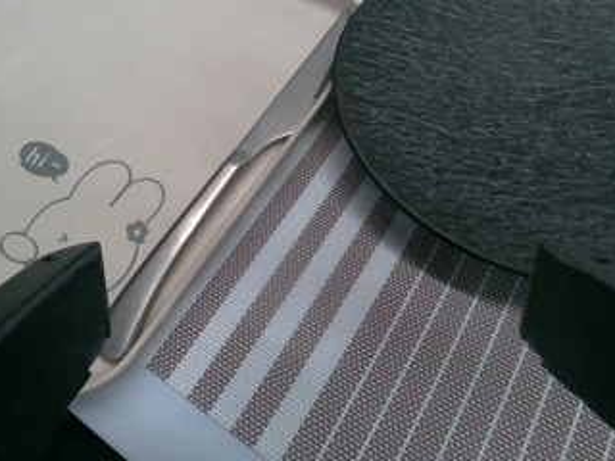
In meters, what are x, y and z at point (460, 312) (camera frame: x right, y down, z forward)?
(0.068, 0.036, 0.192)

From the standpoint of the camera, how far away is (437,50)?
0.780ft

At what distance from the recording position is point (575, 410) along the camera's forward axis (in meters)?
0.178

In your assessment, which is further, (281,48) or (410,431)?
(281,48)

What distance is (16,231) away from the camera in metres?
0.201

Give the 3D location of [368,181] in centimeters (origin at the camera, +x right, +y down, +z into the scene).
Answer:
(3.1, -2.5, 21.8)

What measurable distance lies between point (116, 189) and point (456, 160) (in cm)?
17.4

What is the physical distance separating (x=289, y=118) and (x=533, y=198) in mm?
128

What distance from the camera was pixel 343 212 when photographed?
0.211 m

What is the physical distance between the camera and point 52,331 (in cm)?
6.7

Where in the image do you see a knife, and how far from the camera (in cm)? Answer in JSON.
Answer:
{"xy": [204, 204], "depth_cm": 20.9}

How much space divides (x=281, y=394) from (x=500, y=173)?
14.5 cm

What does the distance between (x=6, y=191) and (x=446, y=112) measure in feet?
0.777

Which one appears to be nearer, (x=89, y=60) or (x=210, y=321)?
(x=210, y=321)

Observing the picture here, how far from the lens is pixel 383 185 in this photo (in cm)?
19.2

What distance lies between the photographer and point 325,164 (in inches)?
8.72

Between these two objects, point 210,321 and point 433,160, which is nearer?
point 210,321

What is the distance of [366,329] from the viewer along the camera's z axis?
0.187 meters
